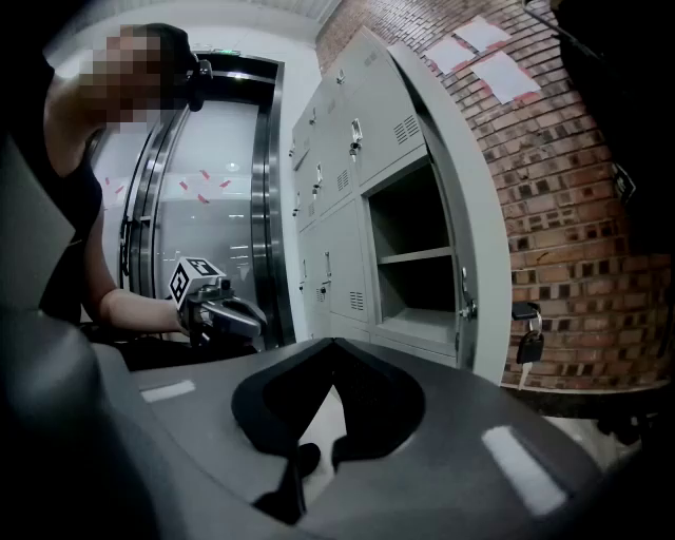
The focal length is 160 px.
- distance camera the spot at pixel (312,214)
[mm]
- 783 mm, roughly.
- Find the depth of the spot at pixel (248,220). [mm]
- It's about 984 mm away.
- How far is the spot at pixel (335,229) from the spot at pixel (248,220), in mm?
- Around 723 mm, point to point.
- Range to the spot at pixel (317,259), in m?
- Estimated at 0.755 m.
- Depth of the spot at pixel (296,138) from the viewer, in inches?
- About 37.2 in from the camera.
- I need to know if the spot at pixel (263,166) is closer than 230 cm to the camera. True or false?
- true
